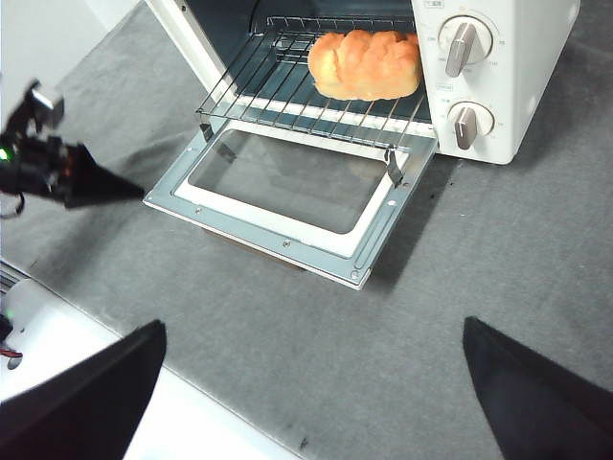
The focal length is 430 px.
**Question:** At which pixel can you see the oven, and how far away, in inches?
**Answer:** (536,57), 13.2 inches

